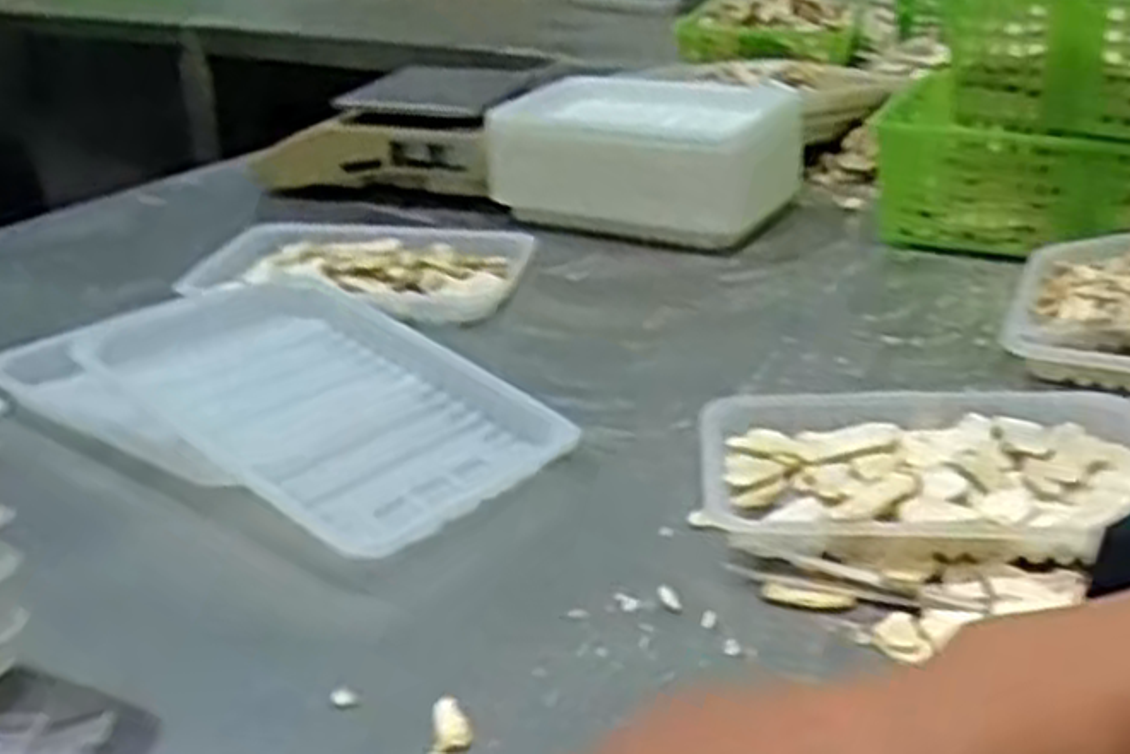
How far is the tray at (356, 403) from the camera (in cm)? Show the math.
Opposite edges: (73, 345), (579, 438)
Actual size ≈ 28.1 cm
Apparent size = √((579 − 73)² + (438 − 345)²) = 514 px
Focal length ≈ 1230 px
Distance from the camera = focal length × actual size / apparent size = 1230 × 28.1 / 514 = 67.2 cm
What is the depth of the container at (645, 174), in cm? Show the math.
Opposite edges: (485, 150), (801, 174)
Actual size ≈ 27.6 cm
Apparent size = √((801 − 485)² + (174 − 150)²) = 317 px
Distance from the camera = focal length × actual size / apparent size = 1230 × 27.6 / 317 = 107.1 cm
